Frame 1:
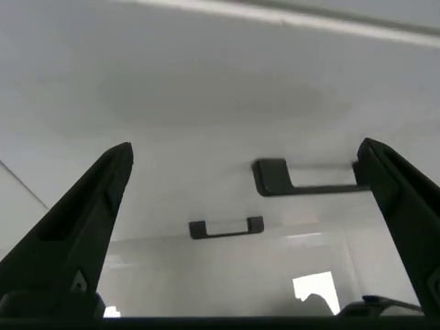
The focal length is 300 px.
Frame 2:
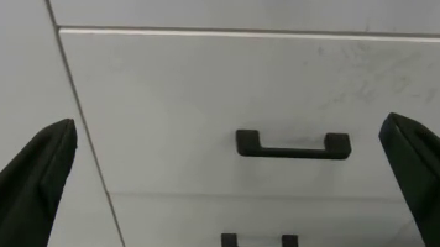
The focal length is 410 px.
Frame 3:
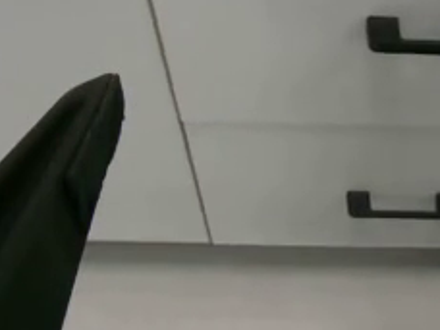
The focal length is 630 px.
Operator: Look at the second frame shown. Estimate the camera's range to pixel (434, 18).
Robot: 0.282 m
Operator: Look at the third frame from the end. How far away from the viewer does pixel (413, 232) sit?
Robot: 0.091 m
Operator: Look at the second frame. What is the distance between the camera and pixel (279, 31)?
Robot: 0.287 m
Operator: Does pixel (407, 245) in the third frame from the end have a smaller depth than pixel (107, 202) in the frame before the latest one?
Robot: yep
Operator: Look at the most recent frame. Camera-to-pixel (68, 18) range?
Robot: 0.420 m
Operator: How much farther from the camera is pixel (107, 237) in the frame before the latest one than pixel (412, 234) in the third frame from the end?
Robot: 0.427 m
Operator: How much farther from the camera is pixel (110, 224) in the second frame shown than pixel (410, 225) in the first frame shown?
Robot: 0.398 m
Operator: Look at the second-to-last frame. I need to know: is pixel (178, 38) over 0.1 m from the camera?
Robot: yep
